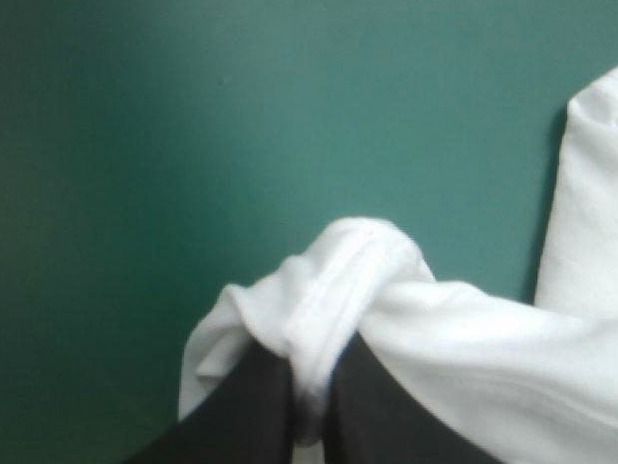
what is distance of the spot at (x=228, y=187) to the camera
(A) 35.7 cm (B) 8.8 cm (C) 17.7 cm
C
What distance separates the spot at (x=308, y=95) from the camera?
(A) 5.1 cm (B) 34.3 cm (C) 9.6 cm (D) 18.1 cm
D
Between the spot at (x=308, y=95) and the spot at (x=548, y=333), how far is it?
(A) 22.4 cm (B) 11.5 cm (C) 5.9 cm
B
